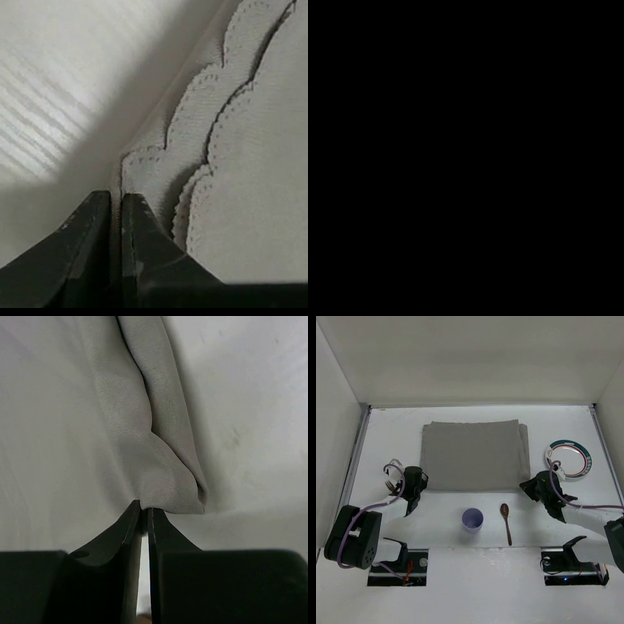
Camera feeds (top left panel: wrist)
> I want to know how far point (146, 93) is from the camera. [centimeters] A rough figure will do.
~17 centimeters.
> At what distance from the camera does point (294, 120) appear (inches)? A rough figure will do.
~8 inches.
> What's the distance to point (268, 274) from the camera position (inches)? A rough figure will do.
~8 inches.
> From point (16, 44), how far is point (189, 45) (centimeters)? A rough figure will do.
~6 centimeters.
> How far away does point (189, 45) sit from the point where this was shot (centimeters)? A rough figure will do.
~18 centimeters.
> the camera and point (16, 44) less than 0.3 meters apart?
Yes.
